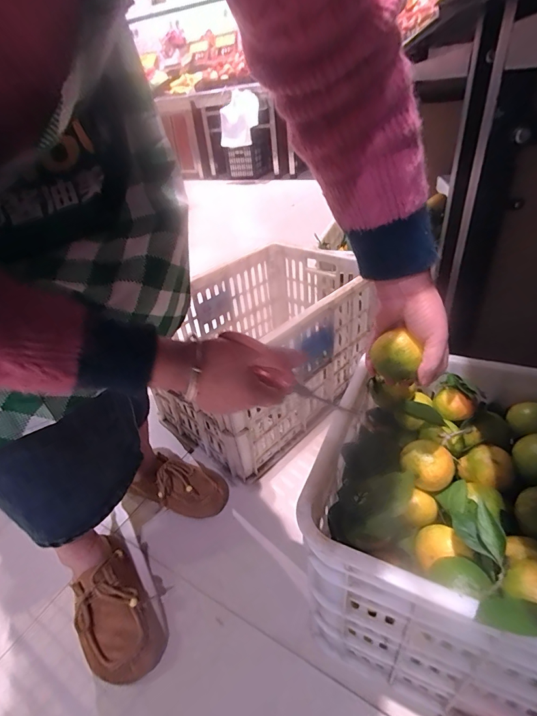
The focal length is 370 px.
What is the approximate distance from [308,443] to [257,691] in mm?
425

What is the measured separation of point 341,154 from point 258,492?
0.601 m

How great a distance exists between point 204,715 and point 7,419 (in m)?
0.451

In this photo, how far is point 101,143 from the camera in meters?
0.387

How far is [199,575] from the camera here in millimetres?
600

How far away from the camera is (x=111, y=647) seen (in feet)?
1.615

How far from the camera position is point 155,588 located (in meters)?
0.589

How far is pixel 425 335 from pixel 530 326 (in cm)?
67.6

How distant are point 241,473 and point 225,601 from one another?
0.219 meters

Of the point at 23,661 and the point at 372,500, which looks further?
the point at 23,661

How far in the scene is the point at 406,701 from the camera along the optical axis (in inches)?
17.59

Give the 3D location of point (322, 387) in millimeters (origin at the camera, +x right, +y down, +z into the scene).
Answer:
(124, 69, 846)

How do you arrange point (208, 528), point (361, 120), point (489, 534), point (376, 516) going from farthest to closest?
point (208, 528)
point (376, 516)
point (489, 534)
point (361, 120)

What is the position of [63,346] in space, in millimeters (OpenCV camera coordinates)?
(-159, -9, 280)

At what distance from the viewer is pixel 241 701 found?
47.6cm

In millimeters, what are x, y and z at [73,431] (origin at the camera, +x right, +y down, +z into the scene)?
(-248, 94, 459)

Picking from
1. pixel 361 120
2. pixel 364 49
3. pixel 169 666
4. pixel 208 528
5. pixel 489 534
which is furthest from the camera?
pixel 208 528

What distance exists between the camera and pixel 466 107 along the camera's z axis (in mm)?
563

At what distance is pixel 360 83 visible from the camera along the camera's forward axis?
0.900 ft

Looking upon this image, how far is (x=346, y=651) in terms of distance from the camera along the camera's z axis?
479mm

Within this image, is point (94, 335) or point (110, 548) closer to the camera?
point (94, 335)

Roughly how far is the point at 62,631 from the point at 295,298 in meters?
0.875

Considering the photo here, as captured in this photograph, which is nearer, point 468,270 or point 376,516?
point 376,516
